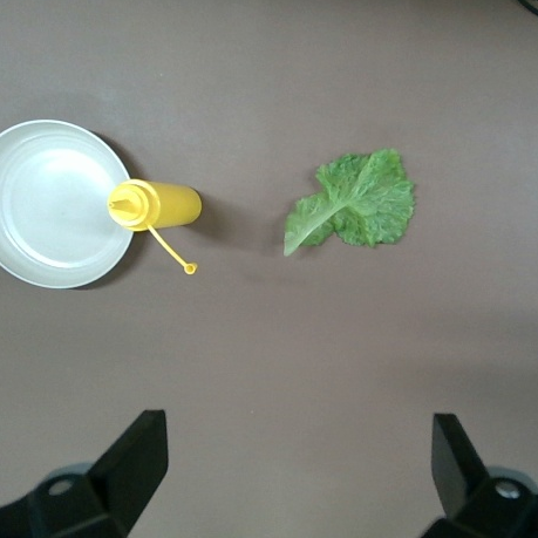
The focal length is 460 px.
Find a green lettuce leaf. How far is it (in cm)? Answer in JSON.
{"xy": [362, 204], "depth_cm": 53.2}
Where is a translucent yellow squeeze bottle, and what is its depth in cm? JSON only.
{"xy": [141, 204], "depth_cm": 40.2}
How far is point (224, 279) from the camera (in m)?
0.566
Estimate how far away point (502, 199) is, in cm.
55.0
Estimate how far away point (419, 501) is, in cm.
60.3
